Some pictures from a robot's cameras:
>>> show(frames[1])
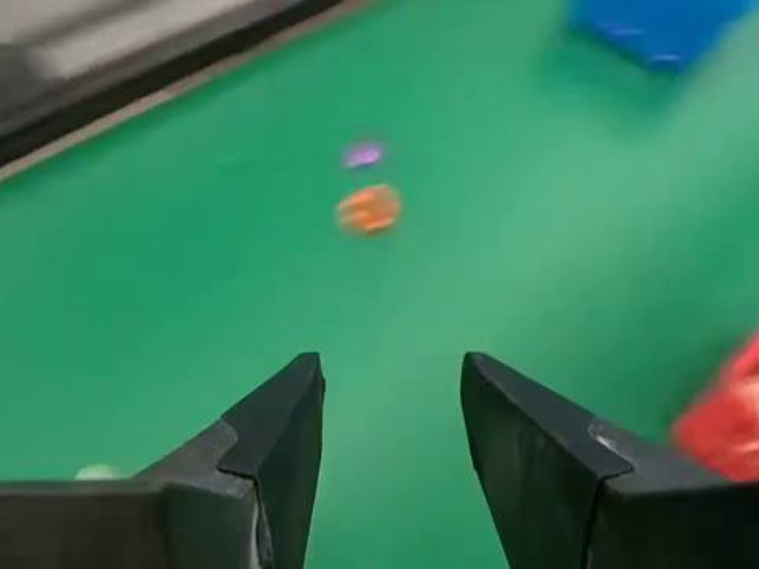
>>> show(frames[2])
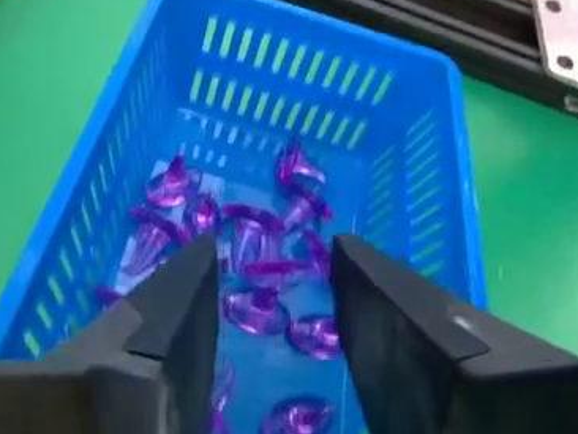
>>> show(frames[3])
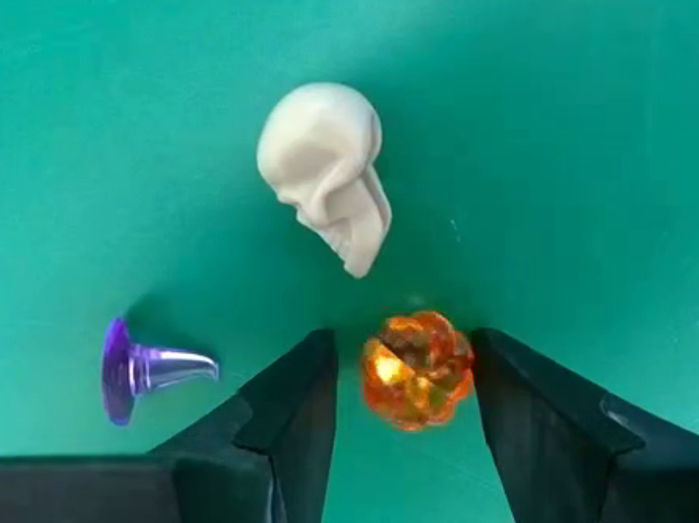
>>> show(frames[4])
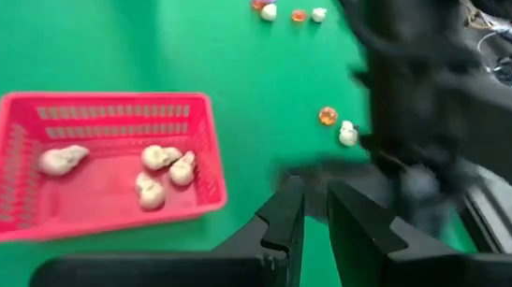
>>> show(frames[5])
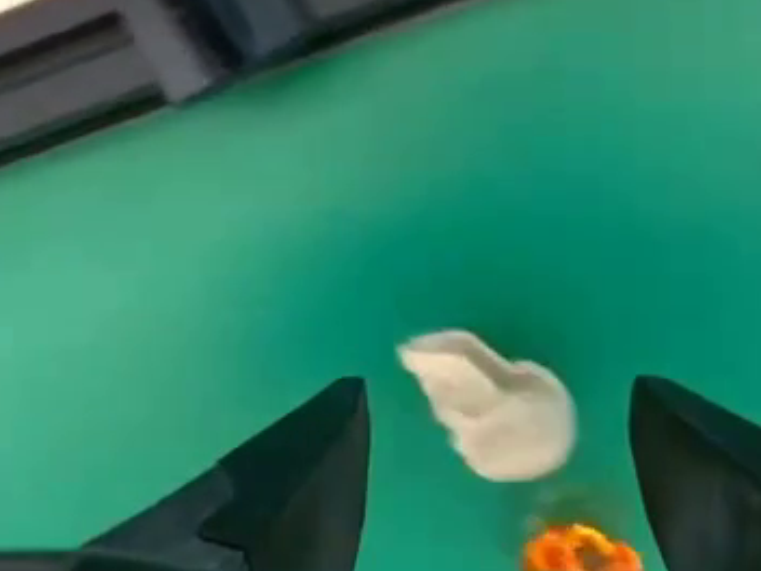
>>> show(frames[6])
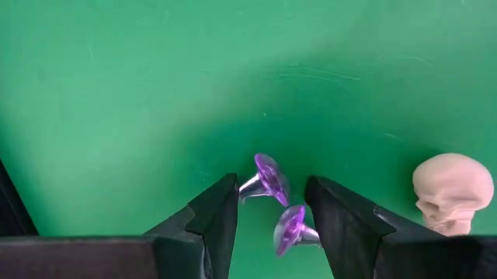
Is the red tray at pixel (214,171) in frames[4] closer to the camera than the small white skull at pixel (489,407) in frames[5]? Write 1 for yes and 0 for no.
0
